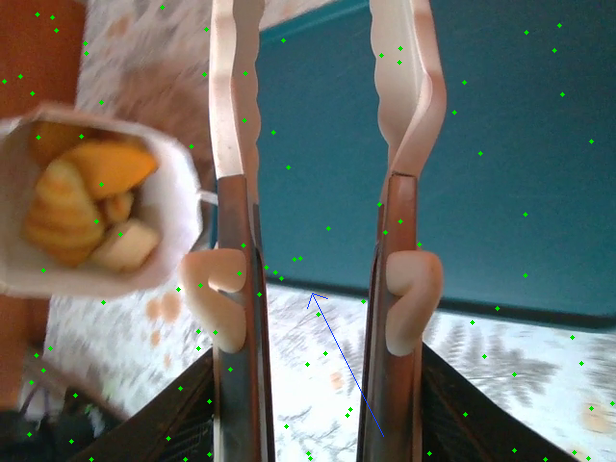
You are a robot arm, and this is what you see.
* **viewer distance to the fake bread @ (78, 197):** 0.465m
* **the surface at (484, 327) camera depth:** 0.261m
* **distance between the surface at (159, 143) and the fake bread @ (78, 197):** 0.124m
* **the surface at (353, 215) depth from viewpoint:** 0.326m
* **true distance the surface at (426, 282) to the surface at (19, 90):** 0.877m
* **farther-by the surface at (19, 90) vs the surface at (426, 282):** 0.611m
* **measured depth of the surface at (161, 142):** 0.457m
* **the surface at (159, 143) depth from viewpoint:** 0.460m
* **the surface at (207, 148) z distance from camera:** 0.460m
